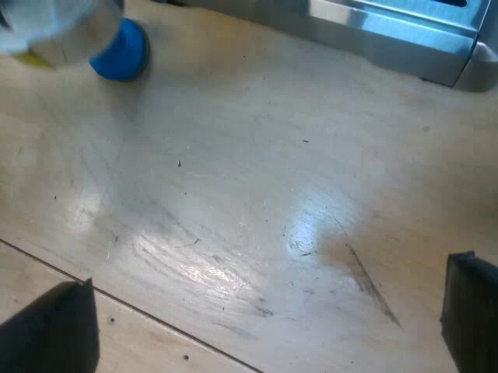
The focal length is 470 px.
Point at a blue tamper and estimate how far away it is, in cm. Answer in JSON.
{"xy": [120, 50], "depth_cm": 37.1}
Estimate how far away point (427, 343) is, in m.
0.332
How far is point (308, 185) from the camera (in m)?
0.356
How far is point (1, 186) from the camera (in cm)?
42.2
